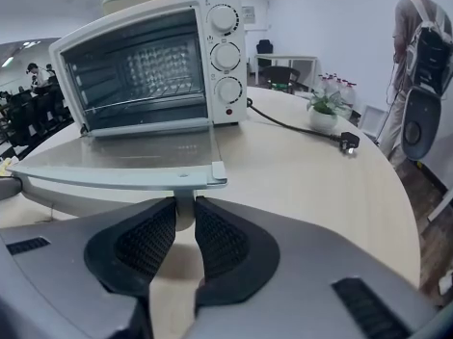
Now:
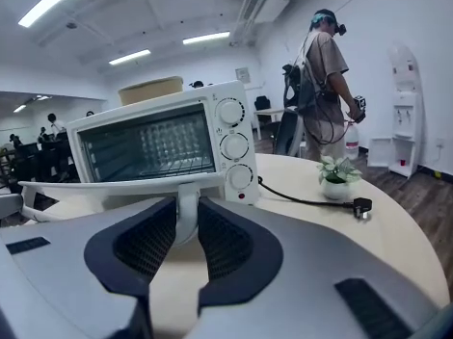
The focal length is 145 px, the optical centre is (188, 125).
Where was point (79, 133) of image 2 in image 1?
[62, 54]
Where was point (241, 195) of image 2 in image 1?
[228, 111]
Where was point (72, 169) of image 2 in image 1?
[67, 110]
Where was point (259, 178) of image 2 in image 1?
[249, 100]
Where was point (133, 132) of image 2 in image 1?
[120, 56]
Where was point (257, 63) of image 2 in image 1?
[265, 3]
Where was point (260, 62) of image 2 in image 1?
[269, 2]
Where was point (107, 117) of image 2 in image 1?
[91, 30]
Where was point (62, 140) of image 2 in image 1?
[53, 83]
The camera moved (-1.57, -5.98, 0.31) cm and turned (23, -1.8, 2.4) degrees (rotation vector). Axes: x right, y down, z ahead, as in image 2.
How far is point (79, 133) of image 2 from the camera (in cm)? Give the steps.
Same point in image 1: (62, 54)
Lens distortion: too large to triangulate
Estimated depth ≈ 30.4 cm
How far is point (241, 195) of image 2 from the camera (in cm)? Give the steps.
Same point in image 1: (228, 111)
Lens distortion: too large to triangulate
Estimated depth ≈ 26.3 cm
